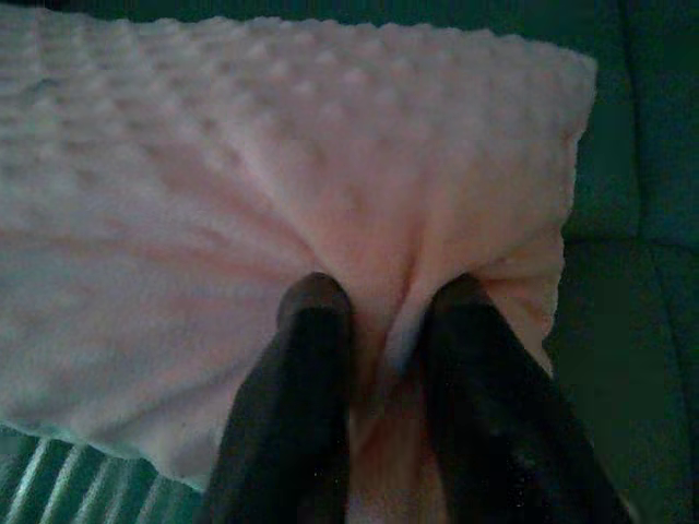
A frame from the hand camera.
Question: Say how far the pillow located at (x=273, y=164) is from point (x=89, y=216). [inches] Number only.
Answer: 2.0

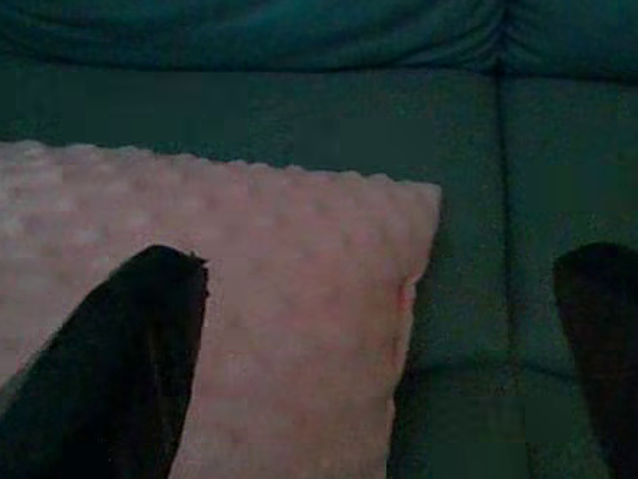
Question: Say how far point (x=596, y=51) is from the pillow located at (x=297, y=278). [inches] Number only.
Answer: 13.3

